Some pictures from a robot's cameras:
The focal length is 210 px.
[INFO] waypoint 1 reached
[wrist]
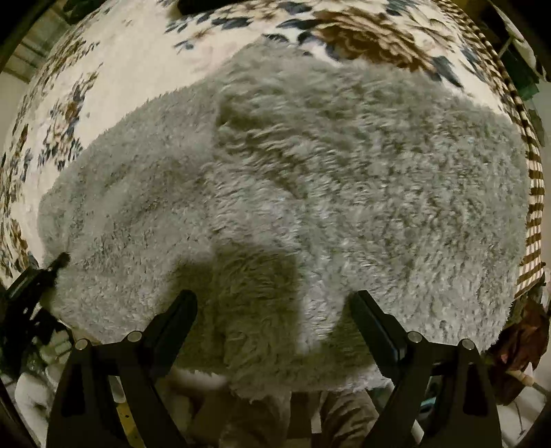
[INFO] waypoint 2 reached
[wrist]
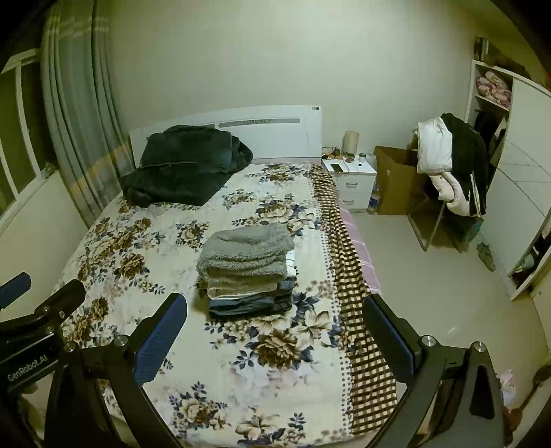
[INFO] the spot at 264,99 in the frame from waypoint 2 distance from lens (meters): 1.51
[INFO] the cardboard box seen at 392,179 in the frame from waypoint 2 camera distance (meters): 1.58
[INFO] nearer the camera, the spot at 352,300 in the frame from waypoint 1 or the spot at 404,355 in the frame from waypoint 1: spot at 404,355 in the frame from waypoint 1
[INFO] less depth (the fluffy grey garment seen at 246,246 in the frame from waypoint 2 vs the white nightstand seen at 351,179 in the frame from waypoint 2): fluffy grey garment
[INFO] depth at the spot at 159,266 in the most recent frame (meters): 0.86
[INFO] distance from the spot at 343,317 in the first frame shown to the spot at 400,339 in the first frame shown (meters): 0.04
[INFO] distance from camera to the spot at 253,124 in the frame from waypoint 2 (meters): 1.59
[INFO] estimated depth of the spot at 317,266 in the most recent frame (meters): 0.84
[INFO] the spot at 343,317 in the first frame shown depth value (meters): 0.11
